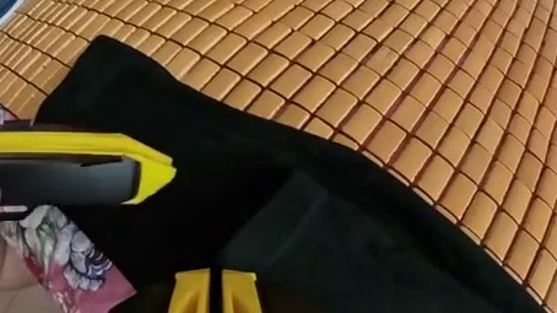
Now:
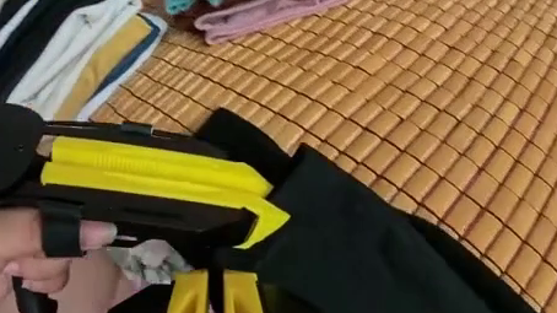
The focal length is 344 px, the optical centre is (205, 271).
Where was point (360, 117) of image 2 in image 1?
[265, 39]
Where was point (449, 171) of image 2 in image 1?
[369, 94]
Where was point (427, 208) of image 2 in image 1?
[345, 134]
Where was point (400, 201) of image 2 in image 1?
[314, 127]
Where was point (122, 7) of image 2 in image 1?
out of view
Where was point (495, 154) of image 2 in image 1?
[420, 77]
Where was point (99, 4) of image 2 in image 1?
out of view
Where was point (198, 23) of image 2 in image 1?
out of view
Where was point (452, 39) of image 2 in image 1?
out of view
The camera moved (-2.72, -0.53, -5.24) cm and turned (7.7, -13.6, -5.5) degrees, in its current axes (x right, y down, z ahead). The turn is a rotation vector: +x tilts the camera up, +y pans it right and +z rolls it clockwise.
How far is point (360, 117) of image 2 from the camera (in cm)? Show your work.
In image 1: (265, 39)
Lens distortion: too large to triangulate
Depth ≈ 37.1 cm
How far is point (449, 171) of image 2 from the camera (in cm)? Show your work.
In image 1: (369, 94)
Lens distortion: too large to triangulate
Depth ≈ 30.9 cm
